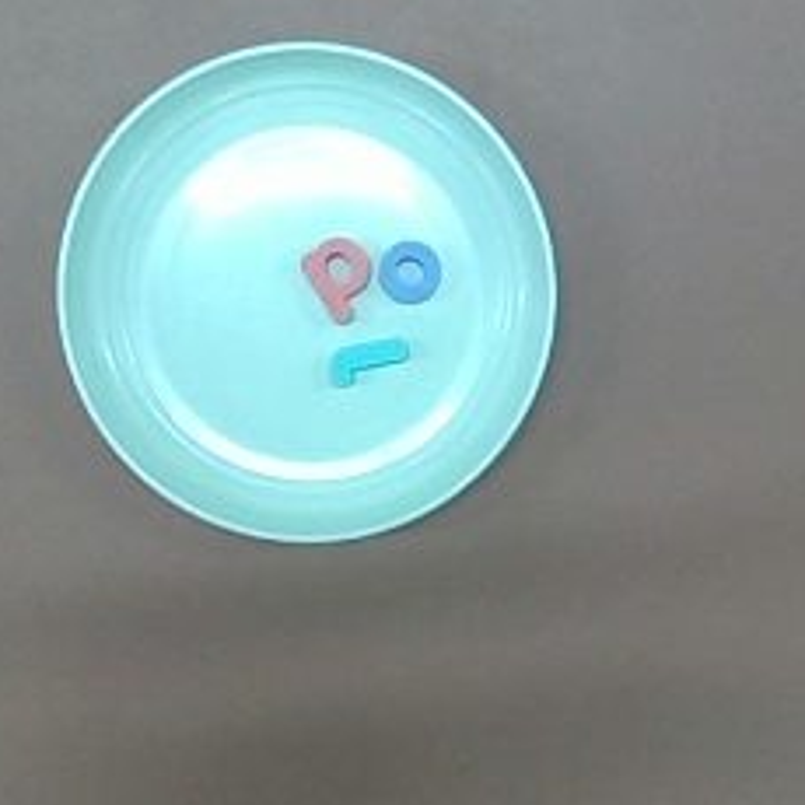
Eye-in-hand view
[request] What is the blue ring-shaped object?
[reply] It looks like a toy letter O.
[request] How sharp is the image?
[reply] Slightly soft and grainy.
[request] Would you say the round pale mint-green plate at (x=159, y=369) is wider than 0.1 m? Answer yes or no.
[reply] Yes.
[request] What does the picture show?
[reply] A round pale turquoise plate holding three small colourful letter-shaped pieces sits on a plain grey-brown surface.
